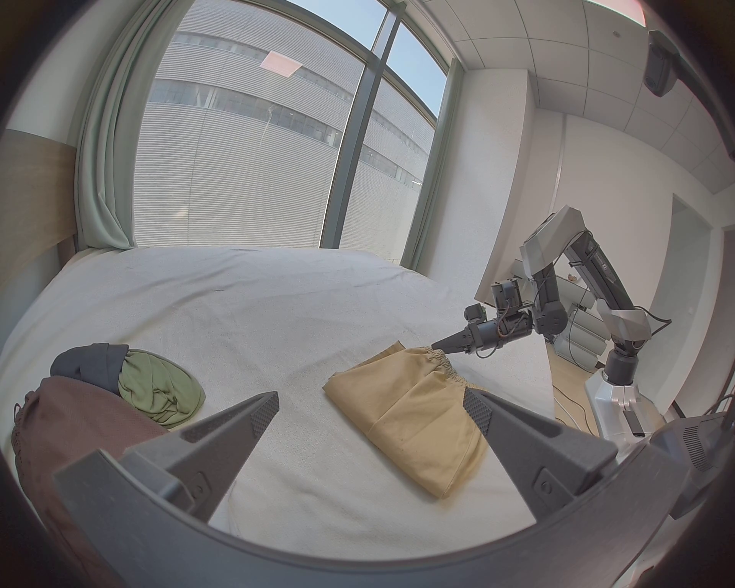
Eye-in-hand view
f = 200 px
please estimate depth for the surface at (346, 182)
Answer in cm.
Roughly 132.5 centimetres.
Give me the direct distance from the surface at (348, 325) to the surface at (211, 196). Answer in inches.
About 43.5 inches.
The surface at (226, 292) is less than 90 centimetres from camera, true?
yes
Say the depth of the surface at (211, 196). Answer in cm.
It's roughly 86.8 centimetres from the lens.
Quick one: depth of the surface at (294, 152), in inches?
Its depth is about 43.0 inches.
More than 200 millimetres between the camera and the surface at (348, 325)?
yes
